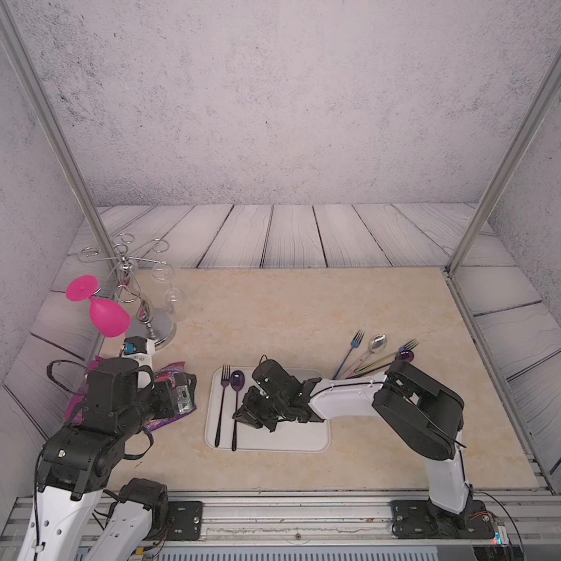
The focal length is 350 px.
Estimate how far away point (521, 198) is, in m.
0.94
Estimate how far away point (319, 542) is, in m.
0.72
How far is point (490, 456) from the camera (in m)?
0.83
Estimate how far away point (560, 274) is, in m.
0.82
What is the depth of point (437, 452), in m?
0.50
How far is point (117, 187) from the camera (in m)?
1.03
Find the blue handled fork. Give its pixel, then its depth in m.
(356, 341), 1.047 m
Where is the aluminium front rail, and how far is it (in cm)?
(539, 527), 74.0 cm
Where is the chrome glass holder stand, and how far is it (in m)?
(148, 297), 0.995 m
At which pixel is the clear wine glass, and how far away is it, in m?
(177, 306), 0.959 m
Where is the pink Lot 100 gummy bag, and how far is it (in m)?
(75, 407), 0.486 m
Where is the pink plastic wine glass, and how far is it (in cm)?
(110, 317), 87.8 cm
